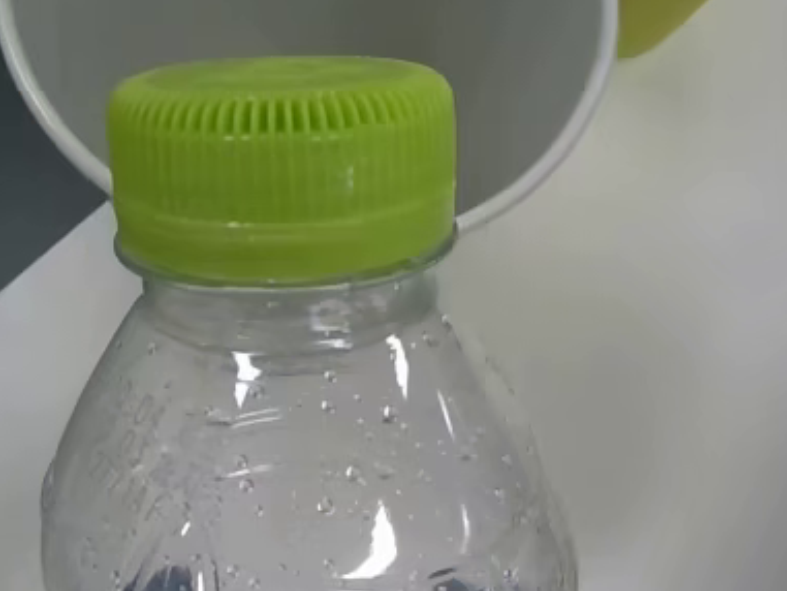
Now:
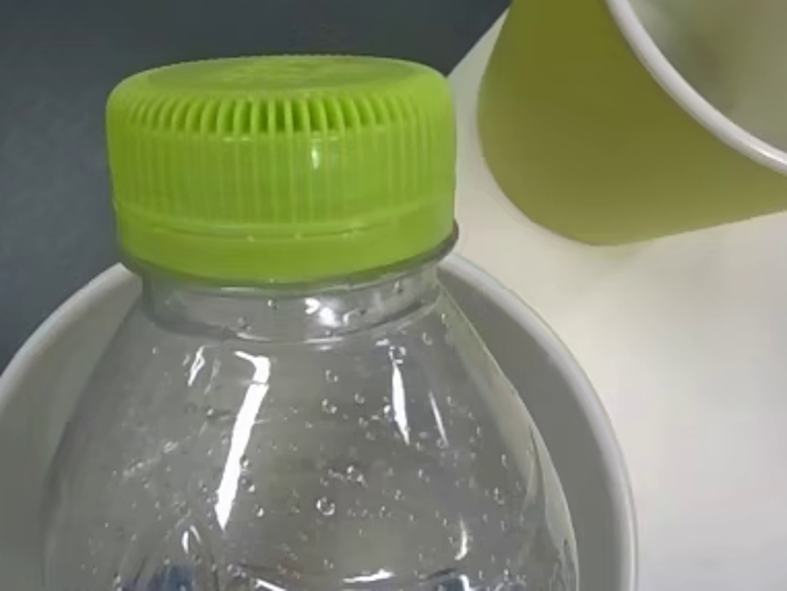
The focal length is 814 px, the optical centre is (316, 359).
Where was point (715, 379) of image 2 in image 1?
[693, 182]
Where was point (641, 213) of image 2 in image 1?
out of view
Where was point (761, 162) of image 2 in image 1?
out of view
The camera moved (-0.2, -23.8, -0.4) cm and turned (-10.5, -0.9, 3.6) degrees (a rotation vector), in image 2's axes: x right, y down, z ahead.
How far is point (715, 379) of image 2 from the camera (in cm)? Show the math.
Match in image 1: (693, 182)
Lens distortion: small
With the camera's turn undone = (693, 182) rotated by (10.5, 0.9, -3.6) degrees = (715, -11)
Parallax in y = -11 − 379 = -390 px
Pixels from centre = -11 − 359 = -370 px
Depth = (focal length × move down − pixels from centre × move ahead) / parallax = (814 × (-23.8) − (-370) × (-0.4)) / (-390) = (-19373.2 − 148) / (-390) = -19521.2 / (-390) = 50.1 cm
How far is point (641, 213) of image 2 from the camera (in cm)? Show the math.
Match in image 1: out of view, so can't triangulate
Depth by eye ≈ 38.4 cm
